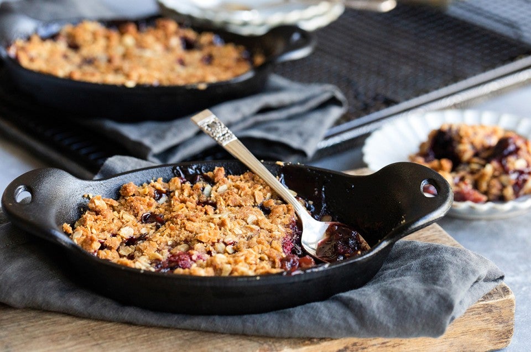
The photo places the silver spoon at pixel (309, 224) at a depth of 58.7 centimeters.
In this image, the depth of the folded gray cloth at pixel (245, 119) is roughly 81.0 centimeters.
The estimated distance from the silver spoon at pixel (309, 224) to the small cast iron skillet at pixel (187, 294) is 9.8 centimeters.
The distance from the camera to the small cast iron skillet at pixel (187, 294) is 52.2 centimeters.
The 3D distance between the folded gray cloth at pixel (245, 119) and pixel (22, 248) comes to 27.1 centimeters.
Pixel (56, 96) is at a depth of 79.2 centimeters.
